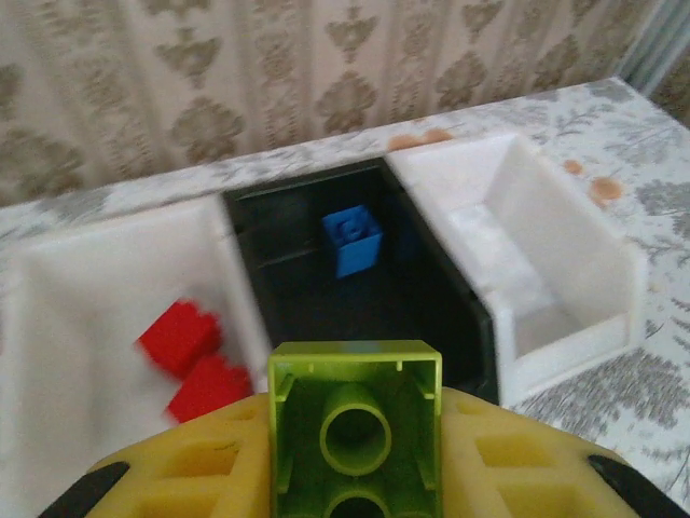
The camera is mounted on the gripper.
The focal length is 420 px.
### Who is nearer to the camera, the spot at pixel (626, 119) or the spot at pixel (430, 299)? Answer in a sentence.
The spot at pixel (430, 299) is in front.

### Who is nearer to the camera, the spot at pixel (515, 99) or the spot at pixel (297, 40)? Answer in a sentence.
The spot at pixel (297, 40) is in front.

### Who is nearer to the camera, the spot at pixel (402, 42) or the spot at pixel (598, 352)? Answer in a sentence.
The spot at pixel (598, 352) is in front.

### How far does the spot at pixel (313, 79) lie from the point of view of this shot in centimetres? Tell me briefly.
Close to 39.5 cm.

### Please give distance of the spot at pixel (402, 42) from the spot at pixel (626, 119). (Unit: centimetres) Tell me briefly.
Estimated: 29.7 cm.

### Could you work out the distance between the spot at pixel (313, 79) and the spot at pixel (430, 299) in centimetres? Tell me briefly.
Estimated: 24.4 cm.

